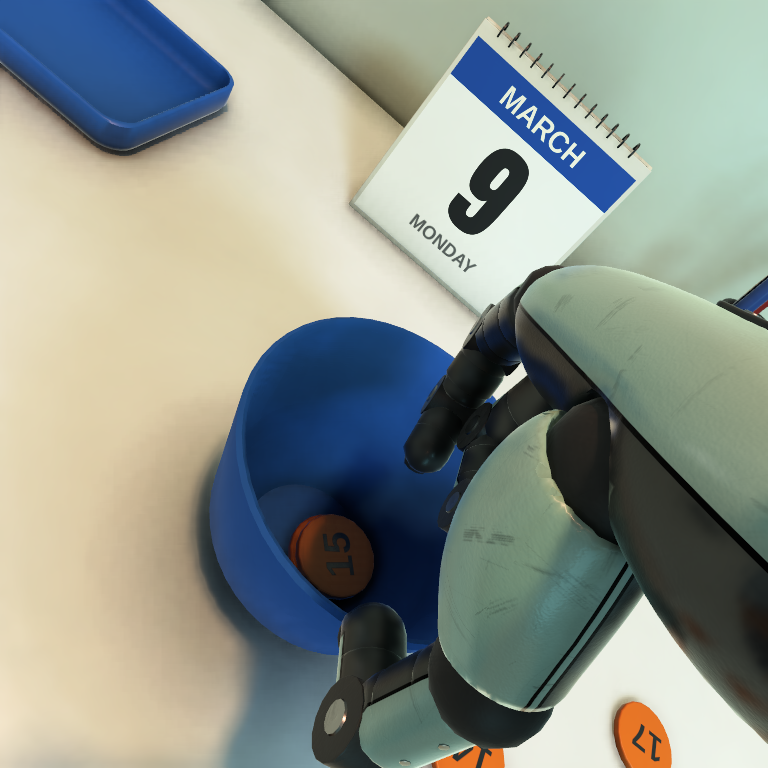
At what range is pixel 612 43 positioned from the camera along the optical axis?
0.428m

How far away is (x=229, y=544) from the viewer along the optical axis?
20.1 cm

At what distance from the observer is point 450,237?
0.412 metres

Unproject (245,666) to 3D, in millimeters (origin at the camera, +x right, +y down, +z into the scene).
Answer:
(-51, 105, 234)

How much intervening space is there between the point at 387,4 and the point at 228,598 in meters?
0.436

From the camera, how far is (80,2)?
14.99 inches

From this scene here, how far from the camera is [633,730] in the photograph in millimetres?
308

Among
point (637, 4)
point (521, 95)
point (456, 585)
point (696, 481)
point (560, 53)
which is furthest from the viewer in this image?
point (560, 53)

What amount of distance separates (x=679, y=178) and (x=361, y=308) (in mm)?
266

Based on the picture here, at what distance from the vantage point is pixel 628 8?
41.4cm

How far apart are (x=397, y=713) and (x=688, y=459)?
7.5 cm

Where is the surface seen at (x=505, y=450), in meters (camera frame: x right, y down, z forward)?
(0.018, 0.010, 0.095)

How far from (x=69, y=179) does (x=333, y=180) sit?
0.171 m

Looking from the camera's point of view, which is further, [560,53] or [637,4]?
[560,53]

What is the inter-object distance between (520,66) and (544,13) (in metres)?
0.106

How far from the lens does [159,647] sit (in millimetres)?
223

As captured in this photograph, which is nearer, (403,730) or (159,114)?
(403,730)

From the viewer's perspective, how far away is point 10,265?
0.885ft

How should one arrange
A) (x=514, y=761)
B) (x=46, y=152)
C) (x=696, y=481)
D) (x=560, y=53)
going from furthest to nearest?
(x=560, y=53), (x=46, y=152), (x=514, y=761), (x=696, y=481)

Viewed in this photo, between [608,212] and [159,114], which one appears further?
[608,212]

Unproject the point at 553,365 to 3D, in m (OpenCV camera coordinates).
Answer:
(0.028, -0.003, 0.105)

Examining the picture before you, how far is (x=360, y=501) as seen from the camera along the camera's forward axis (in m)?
0.288

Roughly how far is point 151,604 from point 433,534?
115mm
